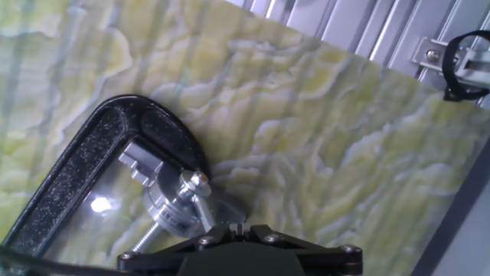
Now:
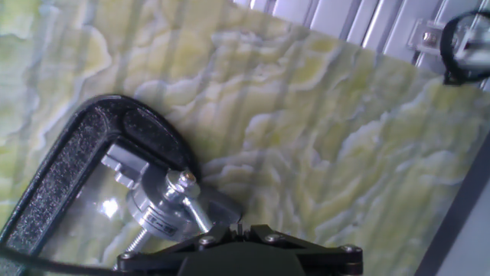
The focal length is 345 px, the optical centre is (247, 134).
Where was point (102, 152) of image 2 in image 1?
[119, 150]
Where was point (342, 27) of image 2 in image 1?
[351, 42]
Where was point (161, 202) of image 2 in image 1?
[174, 200]
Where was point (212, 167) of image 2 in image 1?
[221, 168]
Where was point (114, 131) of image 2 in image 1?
[131, 130]
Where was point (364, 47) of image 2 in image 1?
[371, 60]
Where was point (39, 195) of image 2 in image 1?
[54, 188]
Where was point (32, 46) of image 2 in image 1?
[58, 45]
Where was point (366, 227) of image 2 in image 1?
[364, 232]
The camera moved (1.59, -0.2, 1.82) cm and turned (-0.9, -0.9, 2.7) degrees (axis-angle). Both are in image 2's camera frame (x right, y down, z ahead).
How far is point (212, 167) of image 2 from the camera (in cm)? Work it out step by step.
In image 1: (221, 168)
Lens distortion: small
Corrected for the turn = (221, 168) rotated by (0.9, 0.9, -2.7) degrees = (228, 164)
Disparity in x = 228 - 212 = 16 px
Pixels from centre = 228 - 247 = -19 px
Depth = (focal length * move right - pixels from centre * move ahead) / disparity = (345 * 1.59 - (-19) * 1.82) / 16 = (548.55 - (-34.58)) / 16 = 583.13 / 16 = 36.4 cm
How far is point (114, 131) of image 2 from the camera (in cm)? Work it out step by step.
In image 1: (131, 130)
Lens distortion: small
Corrected for the turn = (131, 130) rotated by (0.9, 0.9, -2.7) degrees = (137, 130)
Disparity in x = 137 - 114 = 23 px
Pixels from centre = 137 - 247 = -110 px
Depth = (focal length * move right - pixels from centre * move ahead) / disparity = (345 * 1.59 - (-110) * 1.82) / 23 = (548.55 - (-200.2)) / 23 = 748.75 / 23 = 32.6 cm
